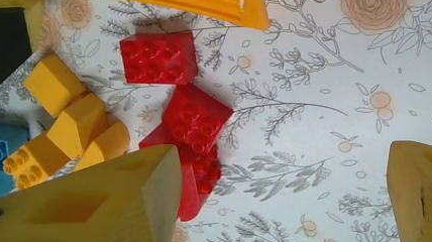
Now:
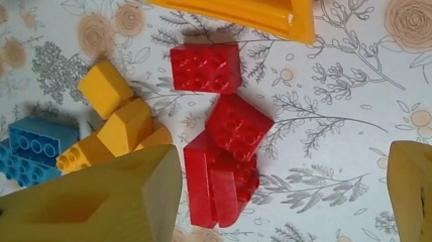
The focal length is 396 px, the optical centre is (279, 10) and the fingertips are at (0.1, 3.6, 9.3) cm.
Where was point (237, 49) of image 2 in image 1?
[192, 38]
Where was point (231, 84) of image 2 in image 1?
[187, 74]
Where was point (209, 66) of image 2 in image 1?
[162, 56]
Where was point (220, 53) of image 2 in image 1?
[173, 43]
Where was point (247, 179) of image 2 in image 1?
[208, 171]
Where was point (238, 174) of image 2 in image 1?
[198, 167]
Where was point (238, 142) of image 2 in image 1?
[196, 134]
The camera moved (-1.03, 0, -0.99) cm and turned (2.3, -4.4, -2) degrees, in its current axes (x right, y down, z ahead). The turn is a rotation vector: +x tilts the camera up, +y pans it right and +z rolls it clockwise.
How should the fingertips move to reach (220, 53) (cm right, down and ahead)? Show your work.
Same point in image 1: (173, 43)
Lens distortion: small
Without the rotation = (173, 43) rotated by (-2.3, 4.4, 2) degrees = (203, 55)
Shift in x = 203 - 220 = -17 px
Pixels from centre = 203 - 279 = -76 px
Depth = (focal length * move right - pixels from centre * move ahead) / shift = (396 * (-1.03) - (-76) * (-0.99)) / (-17) = (-407.88 - 75.24) / (-17) = -483.12 / (-17) = 28.4 cm
Right of the camera = (x - centre x) * depth / focal length = (220 - 279) * 28.4 / 396 = -4.2 cm
Down from the camera = (y - centre y) * depth / focal length = (53 - 10) * 28.4 / 396 = 3.1 cm
From the fingertips = (right, down, depth) - fingertips = (-4.2, 3.1, 28.4) - (0.1, 3.6, 9.3) = (-4.3, -0.5, 19.1) cm
Would the fingertips close on that exact spot? no
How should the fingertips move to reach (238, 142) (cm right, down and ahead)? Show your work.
Same point in image 1: (196, 134)
Lens distortion: small
Without the rotation = (196, 134) rotated by (-2.3, 4.4, 2) degrees = (222, 147)
Shift in x = 222 - 238 = -16 px
Pixels from centre = 222 - 279 = -57 px
Depth = (focal length * move right - pixels from centre * move ahead) / shift = (396 * (-1.03) - (-57) * (-0.99)) / (-16) = (-407.88 - 56.43) / (-16) = -464.31 / (-16) = 29.0 cm
Right of the camera = (x - centre x) * depth / focal length = (238 - 279) * 29.0 / 396 = -3.0 cm
Down from the camera = (y - centre y) * depth / focal length = (142 - 10) * 29.0 / 396 = 9.7 cm
From the fingertips = (right, down, depth) - fingertips = (-3.0, 9.7, 29.0) - (0.1, 3.6, 9.3) = (-3.1, 6.1, 19.7) cm
Would the fingertips close on that exact spot? no
